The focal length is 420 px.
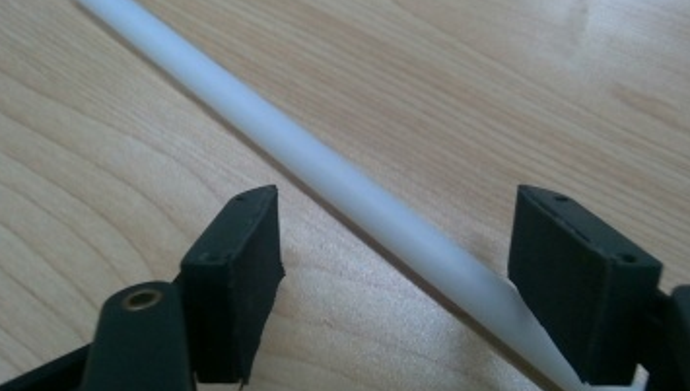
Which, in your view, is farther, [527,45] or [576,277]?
[527,45]

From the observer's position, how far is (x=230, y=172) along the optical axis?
0.424ft

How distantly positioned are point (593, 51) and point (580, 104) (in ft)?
0.080

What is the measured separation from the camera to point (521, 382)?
0.339ft

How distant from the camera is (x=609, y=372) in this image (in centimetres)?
6.8

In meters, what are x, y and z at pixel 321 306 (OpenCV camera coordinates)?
(-0.006, 0.029, 0.112)

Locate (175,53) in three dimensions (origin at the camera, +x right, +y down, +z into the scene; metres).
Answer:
(-0.056, -0.047, 0.140)

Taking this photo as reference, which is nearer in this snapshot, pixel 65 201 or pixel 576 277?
pixel 576 277

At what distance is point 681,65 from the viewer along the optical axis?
0.142m

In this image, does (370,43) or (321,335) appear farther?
(370,43)

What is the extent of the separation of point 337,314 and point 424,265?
0.086 ft

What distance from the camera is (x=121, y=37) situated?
0.498 ft

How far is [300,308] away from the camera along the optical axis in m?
0.112

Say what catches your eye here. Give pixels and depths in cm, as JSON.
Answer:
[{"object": "stick", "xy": [317, 164], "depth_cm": 12.2}]

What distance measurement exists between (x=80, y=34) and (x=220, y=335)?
139 millimetres

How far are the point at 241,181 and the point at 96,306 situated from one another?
51mm

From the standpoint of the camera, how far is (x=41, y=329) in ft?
0.368

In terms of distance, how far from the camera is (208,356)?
68 millimetres
